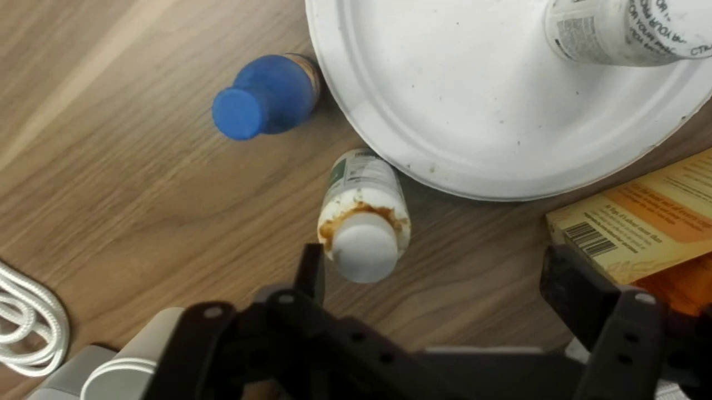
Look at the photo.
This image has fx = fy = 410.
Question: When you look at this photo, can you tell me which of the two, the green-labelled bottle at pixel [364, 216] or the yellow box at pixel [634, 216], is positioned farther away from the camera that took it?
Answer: the yellow box

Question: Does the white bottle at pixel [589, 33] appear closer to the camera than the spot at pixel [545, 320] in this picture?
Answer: yes

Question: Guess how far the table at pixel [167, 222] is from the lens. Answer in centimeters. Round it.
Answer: 26 cm

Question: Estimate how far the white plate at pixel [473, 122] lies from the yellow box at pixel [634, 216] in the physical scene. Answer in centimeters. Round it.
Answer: 10 cm

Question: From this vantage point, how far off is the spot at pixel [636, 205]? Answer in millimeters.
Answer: 220 mm

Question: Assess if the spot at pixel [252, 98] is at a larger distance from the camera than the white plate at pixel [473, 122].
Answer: no

